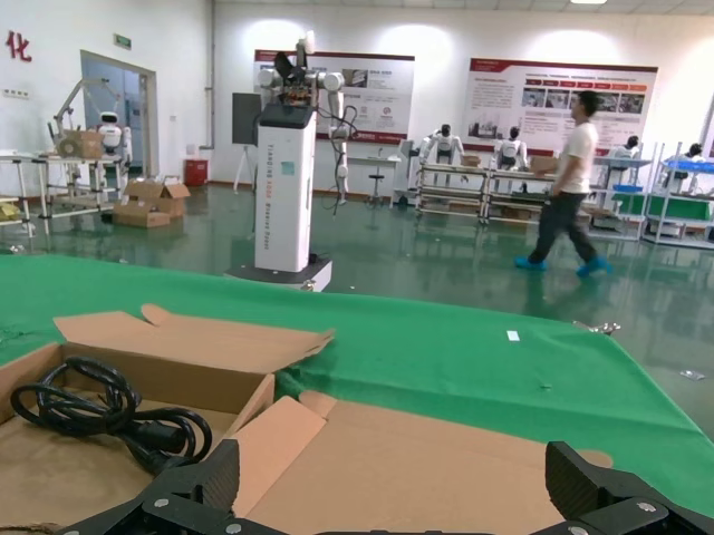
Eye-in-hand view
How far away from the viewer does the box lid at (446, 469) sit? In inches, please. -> I'd say 15.1 inches.
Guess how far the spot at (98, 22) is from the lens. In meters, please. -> Looks like 5.094 meters.
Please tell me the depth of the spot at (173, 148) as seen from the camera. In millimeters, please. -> I'd estimate 6434 millimeters.
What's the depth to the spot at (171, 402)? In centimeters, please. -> Looks like 46.8 centimeters.
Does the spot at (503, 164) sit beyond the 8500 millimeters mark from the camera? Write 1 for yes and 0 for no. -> 0
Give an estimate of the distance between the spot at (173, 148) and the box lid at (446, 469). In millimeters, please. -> My estimate is 6964 millimeters.
